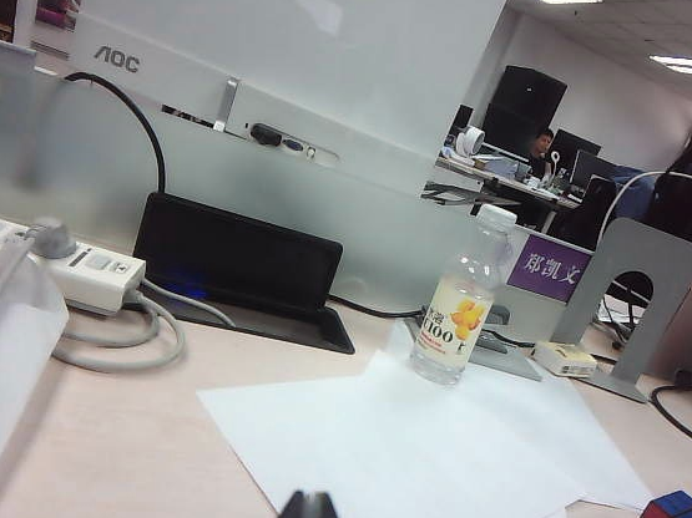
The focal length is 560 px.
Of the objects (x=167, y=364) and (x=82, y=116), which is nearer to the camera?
(x=167, y=364)

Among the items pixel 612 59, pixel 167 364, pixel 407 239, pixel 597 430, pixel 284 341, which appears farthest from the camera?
pixel 612 59

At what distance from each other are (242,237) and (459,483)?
354 mm

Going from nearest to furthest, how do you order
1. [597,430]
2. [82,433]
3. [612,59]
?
[82,433], [597,430], [612,59]

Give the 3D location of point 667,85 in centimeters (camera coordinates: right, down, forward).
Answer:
(379.0, -204.9, 663.1)

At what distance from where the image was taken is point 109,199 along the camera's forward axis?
65.2cm

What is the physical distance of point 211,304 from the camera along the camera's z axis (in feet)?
2.002

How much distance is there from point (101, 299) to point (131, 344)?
0.160ft

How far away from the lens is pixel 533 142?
5.609 meters

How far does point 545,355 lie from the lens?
792 millimetres

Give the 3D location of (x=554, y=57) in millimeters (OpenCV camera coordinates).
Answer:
(2468, -2386, 6723)

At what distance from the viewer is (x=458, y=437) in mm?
529

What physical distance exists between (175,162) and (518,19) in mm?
6905

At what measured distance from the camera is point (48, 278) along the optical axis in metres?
0.469

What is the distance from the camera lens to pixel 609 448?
24.47 inches

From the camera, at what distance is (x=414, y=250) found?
0.765 meters

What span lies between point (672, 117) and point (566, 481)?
292.74 inches

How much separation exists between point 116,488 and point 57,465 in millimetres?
38

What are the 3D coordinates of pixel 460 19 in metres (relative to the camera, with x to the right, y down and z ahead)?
(0.160, -0.335, 0.797)

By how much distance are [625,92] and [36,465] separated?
24.855 ft

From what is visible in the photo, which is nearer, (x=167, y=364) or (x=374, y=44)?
(x=167, y=364)

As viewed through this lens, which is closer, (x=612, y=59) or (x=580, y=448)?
(x=580, y=448)

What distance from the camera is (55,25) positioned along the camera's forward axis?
3.686 metres
